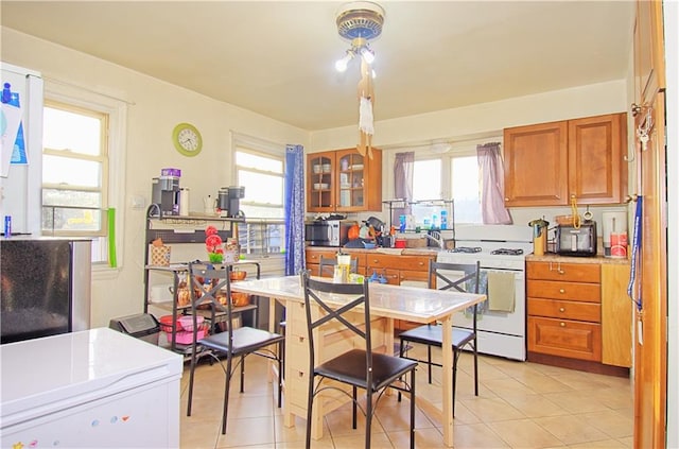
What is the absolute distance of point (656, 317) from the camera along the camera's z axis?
120 cm

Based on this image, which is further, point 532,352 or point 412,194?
point 412,194

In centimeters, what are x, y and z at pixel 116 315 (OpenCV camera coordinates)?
(-184, 75, 324)

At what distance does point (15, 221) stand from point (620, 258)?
390 cm

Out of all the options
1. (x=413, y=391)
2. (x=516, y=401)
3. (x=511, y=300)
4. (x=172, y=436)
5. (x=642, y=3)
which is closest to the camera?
(x=172, y=436)

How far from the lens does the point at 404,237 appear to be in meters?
4.76

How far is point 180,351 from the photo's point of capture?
10.4 feet

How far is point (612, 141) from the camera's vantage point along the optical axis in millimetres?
3371

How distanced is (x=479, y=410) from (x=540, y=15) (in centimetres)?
254

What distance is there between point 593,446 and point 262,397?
1992mm

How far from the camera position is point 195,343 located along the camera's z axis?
8.13 feet

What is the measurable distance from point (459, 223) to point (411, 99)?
4.99ft

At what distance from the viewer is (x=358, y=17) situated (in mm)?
2340

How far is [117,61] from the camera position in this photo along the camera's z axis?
318 centimetres

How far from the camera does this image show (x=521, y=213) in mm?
4113

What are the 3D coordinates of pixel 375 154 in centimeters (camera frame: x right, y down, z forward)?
(44, -88, 492)

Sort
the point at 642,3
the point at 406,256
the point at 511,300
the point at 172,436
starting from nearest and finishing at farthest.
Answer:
the point at 172,436
the point at 642,3
the point at 511,300
the point at 406,256

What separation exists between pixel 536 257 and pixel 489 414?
5.04ft

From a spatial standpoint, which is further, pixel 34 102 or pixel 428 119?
pixel 428 119

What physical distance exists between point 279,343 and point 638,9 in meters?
2.55

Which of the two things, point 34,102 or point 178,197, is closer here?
point 34,102

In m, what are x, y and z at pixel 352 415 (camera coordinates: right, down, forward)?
(0.08, 1.17, 2.41)

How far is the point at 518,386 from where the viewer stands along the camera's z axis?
2922 millimetres
